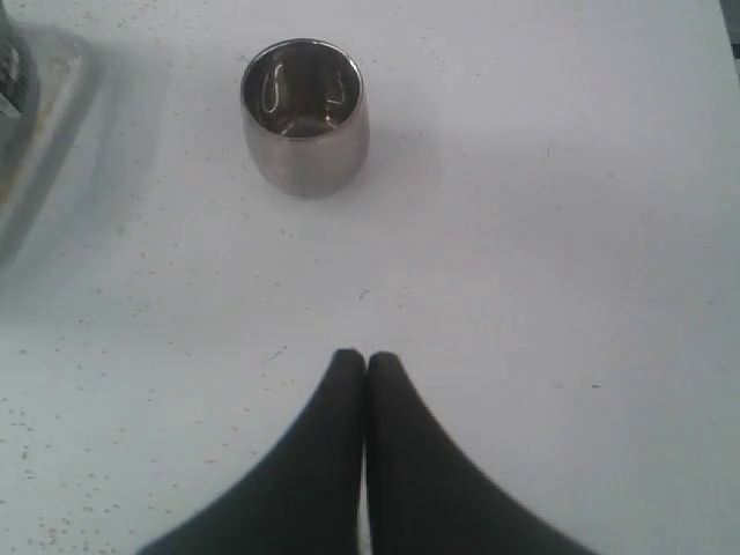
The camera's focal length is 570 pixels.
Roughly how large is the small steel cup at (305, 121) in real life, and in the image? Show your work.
Physical size ≈ 8.9 cm
Opposite edges: (295, 40), (315, 196)
Apparent size = √((315 − 295)² + (196 − 40)²) = 157 px
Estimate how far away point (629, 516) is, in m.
0.295
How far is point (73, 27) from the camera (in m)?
0.430
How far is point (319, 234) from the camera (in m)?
0.360
